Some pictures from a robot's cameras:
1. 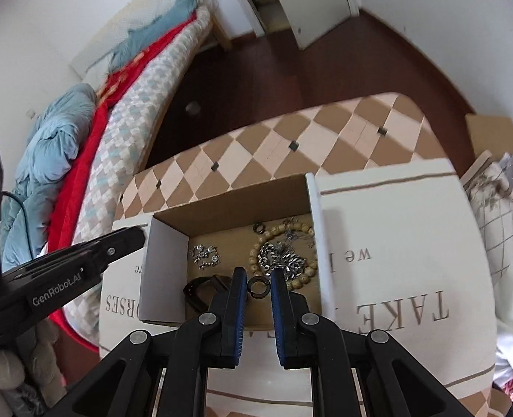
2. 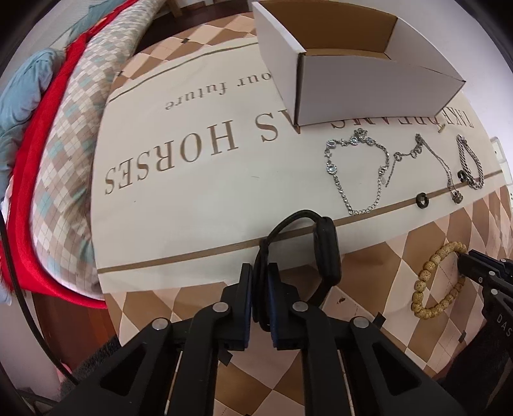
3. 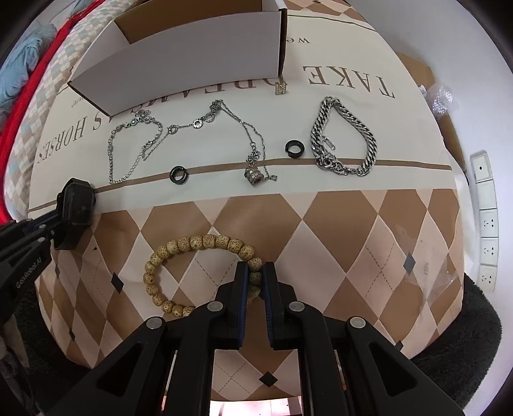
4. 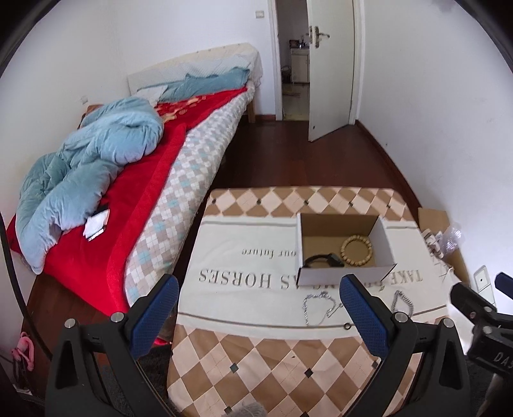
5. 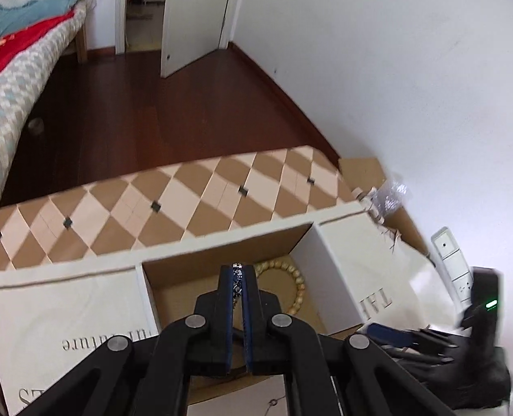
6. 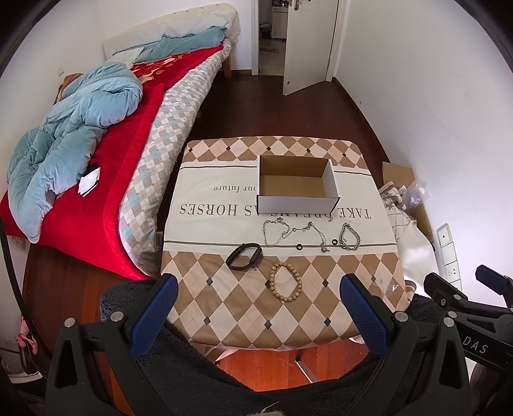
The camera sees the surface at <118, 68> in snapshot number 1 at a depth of 129 cm.
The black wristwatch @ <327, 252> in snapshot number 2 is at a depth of 11 cm.
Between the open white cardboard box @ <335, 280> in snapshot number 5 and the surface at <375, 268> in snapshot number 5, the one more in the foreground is the open white cardboard box @ <335, 280> in snapshot number 5.
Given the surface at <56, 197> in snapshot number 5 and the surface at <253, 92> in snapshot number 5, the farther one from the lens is the surface at <253, 92> in snapshot number 5.
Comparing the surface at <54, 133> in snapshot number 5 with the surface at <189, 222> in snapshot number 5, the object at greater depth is the surface at <54, 133> in snapshot number 5.
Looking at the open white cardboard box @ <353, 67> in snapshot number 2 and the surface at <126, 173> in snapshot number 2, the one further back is the surface at <126, 173> in snapshot number 2.
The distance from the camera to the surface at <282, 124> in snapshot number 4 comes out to 197 cm.
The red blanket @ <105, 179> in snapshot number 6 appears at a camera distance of 45 cm.
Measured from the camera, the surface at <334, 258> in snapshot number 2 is 11 cm away.
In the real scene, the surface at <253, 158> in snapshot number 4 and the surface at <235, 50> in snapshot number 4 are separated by 122 cm, point to point.
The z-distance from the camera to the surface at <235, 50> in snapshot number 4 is 142 cm.
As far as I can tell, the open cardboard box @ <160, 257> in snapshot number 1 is 24 cm from the camera.
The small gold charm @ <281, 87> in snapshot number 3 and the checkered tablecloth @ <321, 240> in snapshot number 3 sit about 10 cm from each other.
